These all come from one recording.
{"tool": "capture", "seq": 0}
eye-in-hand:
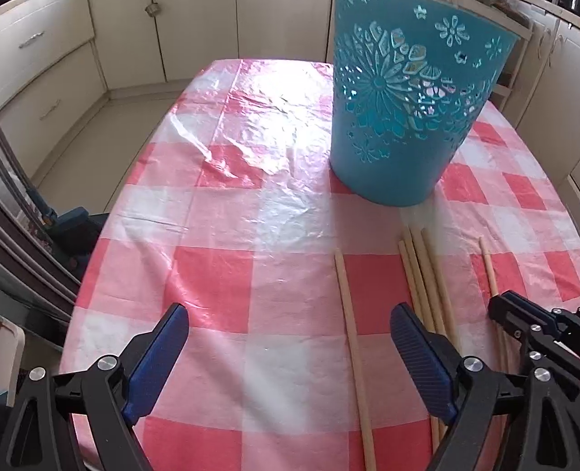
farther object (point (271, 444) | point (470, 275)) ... point (470, 275)
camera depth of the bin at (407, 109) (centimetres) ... 13.8
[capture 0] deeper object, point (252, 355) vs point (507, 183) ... point (507, 183)
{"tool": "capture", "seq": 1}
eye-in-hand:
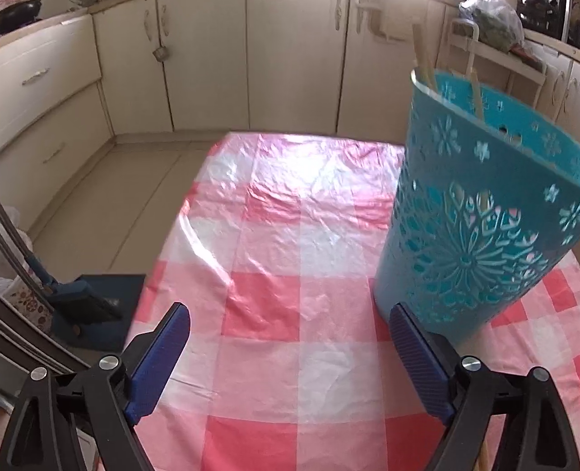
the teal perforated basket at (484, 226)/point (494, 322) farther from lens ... point (494, 322)
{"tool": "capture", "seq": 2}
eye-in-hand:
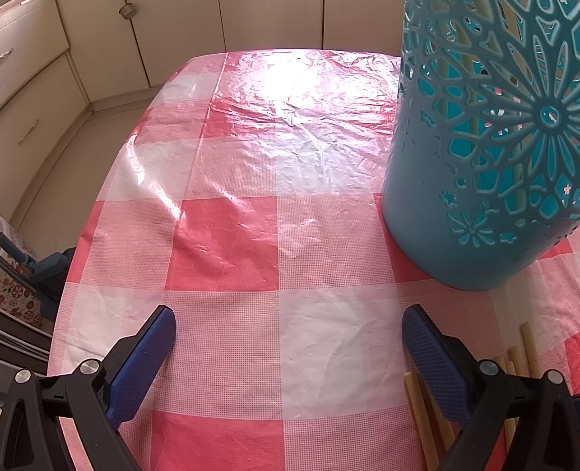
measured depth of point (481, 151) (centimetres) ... 6.4
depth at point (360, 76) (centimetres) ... 23.7
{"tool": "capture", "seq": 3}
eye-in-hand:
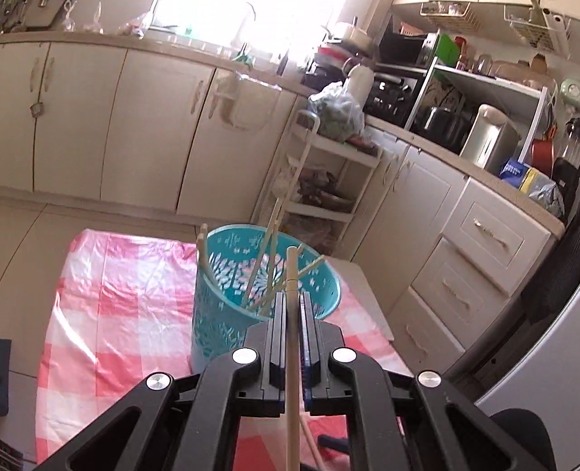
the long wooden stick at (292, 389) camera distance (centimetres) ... 10.9
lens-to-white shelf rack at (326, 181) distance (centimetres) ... 120.5
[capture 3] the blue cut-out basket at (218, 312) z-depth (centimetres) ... 19.4
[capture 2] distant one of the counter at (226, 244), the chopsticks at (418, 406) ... counter
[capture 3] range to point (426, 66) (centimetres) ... 111.8
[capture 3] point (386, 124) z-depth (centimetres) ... 112.1
